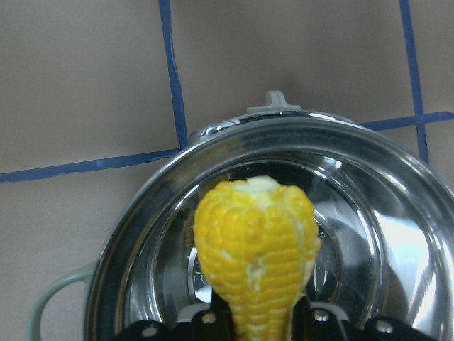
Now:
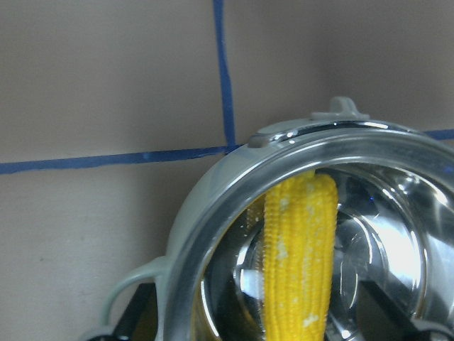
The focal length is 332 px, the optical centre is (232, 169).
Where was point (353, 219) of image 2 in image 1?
hidden
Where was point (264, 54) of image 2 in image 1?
[208, 57]
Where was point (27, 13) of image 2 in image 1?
out of view
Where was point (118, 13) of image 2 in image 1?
[62, 27]
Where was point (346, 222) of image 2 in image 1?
hidden
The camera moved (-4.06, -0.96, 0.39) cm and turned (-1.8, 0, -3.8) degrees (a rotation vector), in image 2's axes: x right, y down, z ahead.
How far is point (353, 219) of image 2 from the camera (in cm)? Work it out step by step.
In image 1: hidden, so can't triangulate
Depth ≈ 27.7 cm
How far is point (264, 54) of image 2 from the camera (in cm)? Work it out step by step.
In image 1: (208, 57)
Lens distortion: small
Without the rotation = (208, 57) rotated by (1.8, 0, 3.8) degrees = (216, 44)
Parallax in x = 216 - 264 = -48 px
Pixels from centre = 216 - 232 = -16 px
Depth = (focal length * move right - pixels from centre * move ahead) / parallax = (332 * (-4.06) - (-16) * 0.39) / (-48) = (-1347.92 - (-6.24)) / (-48) = -1341.68 / (-48) = 28.0 cm
